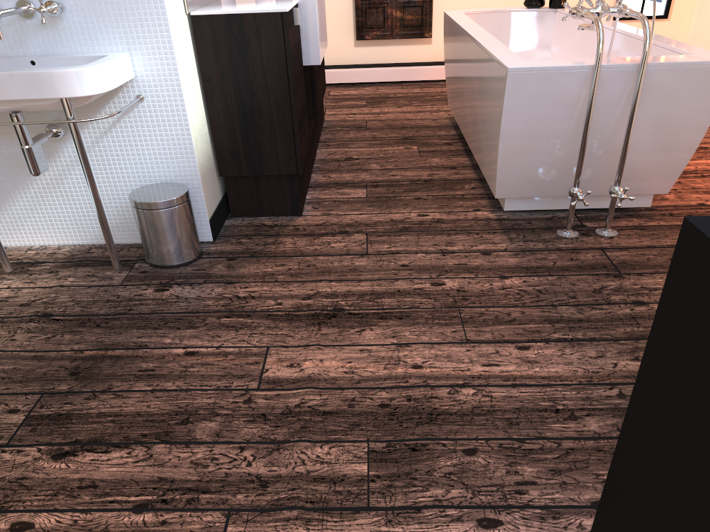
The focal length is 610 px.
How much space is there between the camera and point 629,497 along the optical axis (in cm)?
88

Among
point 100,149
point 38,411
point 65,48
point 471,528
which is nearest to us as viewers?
point 471,528

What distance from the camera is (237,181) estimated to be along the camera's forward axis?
2.70 meters

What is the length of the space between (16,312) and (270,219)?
1089mm

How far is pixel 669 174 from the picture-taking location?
252 cm

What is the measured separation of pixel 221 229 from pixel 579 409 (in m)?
1.69

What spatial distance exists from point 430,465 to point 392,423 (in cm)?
16

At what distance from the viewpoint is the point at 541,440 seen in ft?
4.92

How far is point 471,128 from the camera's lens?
311 centimetres

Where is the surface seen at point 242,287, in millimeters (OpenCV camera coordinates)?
(-407, -12, 2217)

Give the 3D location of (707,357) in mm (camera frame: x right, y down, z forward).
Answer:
(377, 72, 656)

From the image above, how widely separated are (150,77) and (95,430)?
1291 mm

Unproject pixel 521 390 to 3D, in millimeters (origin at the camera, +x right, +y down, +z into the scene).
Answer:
(449, 270, 1662)

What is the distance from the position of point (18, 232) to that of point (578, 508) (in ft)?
7.77

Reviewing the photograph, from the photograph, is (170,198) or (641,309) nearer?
(641,309)

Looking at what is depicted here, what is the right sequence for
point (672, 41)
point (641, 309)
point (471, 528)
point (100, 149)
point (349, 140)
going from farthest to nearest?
1. point (349, 140)
2. point (672, 41)
3. point (100, 149)
4. point (641, 309)
5. point (471, 528)

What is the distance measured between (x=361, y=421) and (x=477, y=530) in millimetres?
413

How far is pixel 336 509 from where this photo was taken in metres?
1.35

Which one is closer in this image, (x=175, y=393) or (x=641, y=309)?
(x=175, y=393)

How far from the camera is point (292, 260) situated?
2387 millimetres

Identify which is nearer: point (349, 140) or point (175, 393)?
point (175, 393)

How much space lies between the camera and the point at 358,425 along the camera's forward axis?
157 centimetres

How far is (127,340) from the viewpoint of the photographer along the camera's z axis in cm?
194
